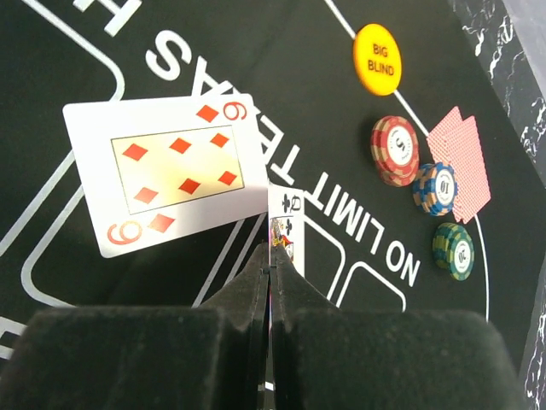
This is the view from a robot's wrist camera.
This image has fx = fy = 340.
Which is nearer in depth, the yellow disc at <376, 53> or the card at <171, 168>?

card

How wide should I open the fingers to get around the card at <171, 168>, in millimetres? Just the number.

87

